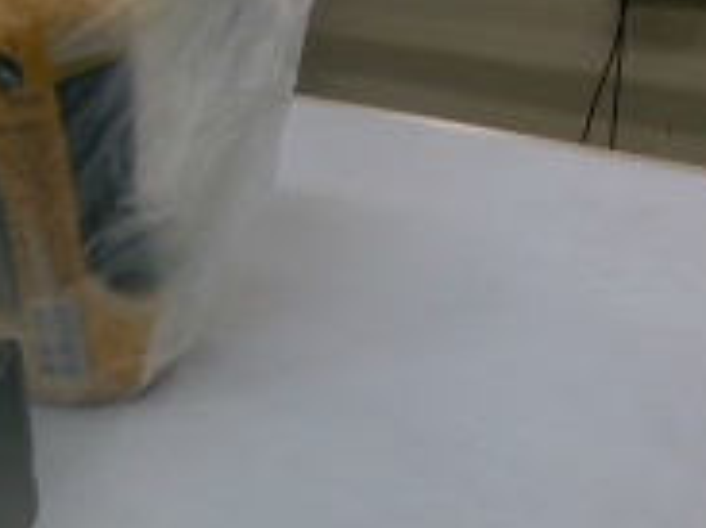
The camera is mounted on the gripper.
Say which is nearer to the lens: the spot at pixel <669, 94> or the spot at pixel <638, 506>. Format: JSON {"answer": "spot at pixel <638, 506>"}
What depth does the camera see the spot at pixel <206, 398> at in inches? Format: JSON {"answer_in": 11.4}
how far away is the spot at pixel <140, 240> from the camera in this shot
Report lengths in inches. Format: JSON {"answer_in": 10.4}
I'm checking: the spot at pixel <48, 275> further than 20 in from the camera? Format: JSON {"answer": false}
